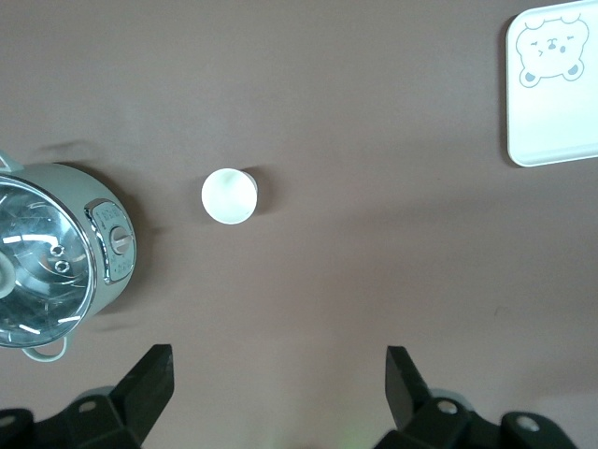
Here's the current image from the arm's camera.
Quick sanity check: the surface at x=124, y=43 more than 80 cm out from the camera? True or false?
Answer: False.
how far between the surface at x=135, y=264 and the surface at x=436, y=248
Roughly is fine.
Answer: Around 51 cm.
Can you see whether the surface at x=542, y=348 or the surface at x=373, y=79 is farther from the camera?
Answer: The surface at x=542, y=348.
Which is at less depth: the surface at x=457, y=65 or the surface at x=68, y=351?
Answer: The surface at x=457, y=65.
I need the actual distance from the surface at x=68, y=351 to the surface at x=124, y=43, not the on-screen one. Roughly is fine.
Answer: Around 54 cm.
